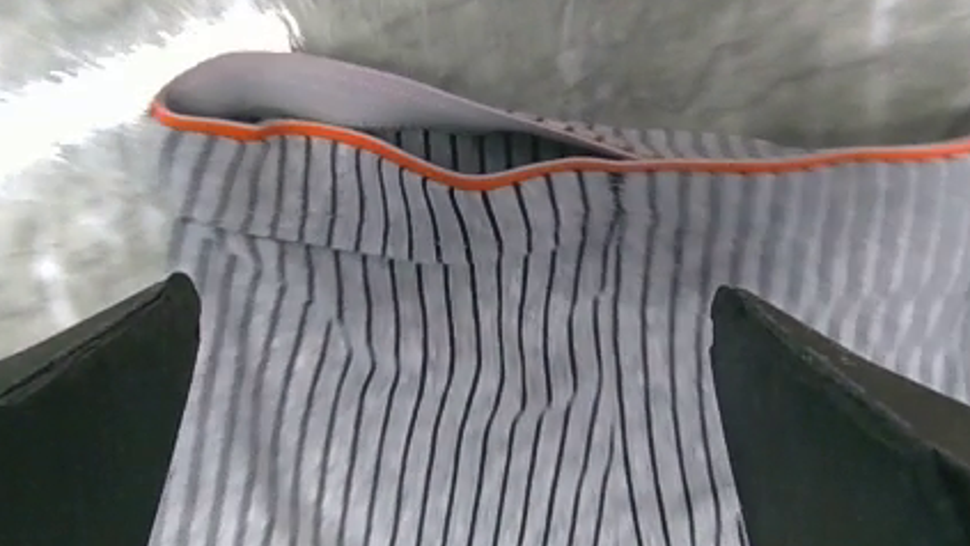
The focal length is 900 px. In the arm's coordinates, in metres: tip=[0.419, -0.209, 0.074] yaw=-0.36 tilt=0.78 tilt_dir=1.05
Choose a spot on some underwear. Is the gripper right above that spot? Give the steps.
Underwear: at (452, 510)
Where the gripper would land: (426, 249)
Gap right in the picture ≈ 0.008 m
Gap up in the picture ≈ -0.066 m
Picture right, in the arm's axes = (cos(yaw), sin(yaw)) = (cos(-0.36), sin(-0.36)) = (0.936, -0.352)
Picture up, in the arm's axes = (-sin(yaw), cos(yaw)) = (0.352, 0.936)
Move = gap right × picture right + gap up × picture up = 0.008 × (0.936, -0.352) + (-0.066) × (0.352, 0.936) = (-0.016, -0.065) m
New position = tip + move = (0.419, -0.209) + (-0.016, -0.065) = (0.403, -0.274) m
Distance to move = √((-0.016)² + (-0.065)²) = 0.067 m
Lined up (within 0.02 m)? 0.067 ≥ 0.02, so no
